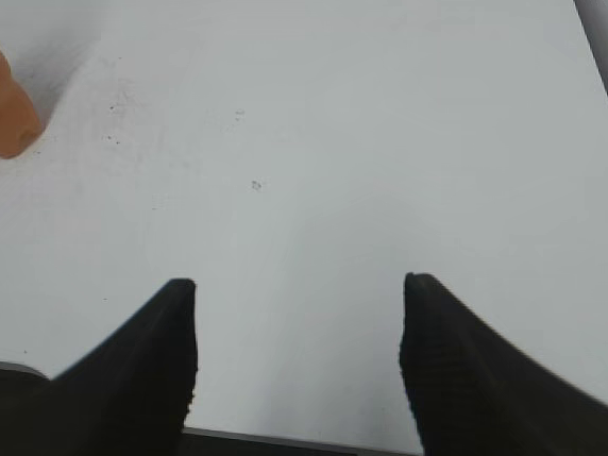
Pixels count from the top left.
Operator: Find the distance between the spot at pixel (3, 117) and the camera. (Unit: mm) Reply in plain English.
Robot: Looking through the camera, the spot at pixel (3, 117) is about 394 mm away.
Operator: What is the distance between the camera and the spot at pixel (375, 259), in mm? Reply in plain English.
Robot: The spot at pixel (375, 259) is at a depth of 384 mm.
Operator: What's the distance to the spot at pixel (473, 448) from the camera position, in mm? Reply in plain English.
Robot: The camera depth at the spot at pixel (473, 448) is 80 mm.
